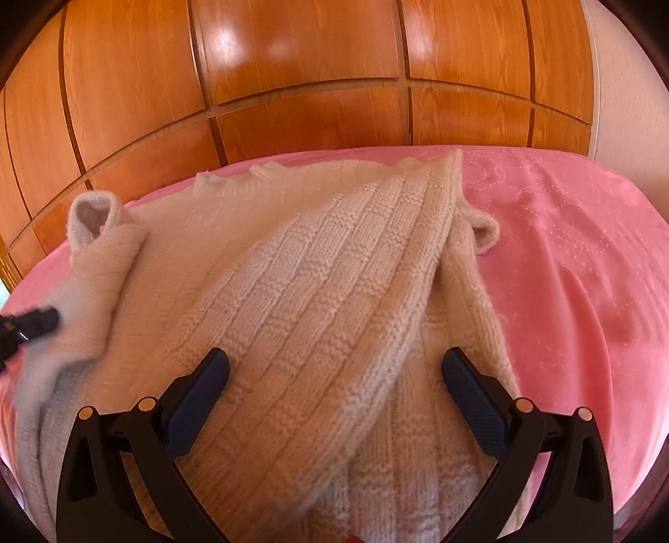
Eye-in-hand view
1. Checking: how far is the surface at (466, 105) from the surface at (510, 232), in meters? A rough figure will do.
They're about 0.43 m apart.
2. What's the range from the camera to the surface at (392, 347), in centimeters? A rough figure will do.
Close to 10 cm.
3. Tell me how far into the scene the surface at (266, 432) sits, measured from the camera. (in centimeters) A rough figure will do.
8 cm from the camera.
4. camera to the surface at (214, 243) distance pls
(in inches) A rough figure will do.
That's 8 in.
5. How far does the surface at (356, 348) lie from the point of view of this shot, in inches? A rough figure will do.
Looks like 4 in.
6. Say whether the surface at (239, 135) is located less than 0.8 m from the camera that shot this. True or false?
True.
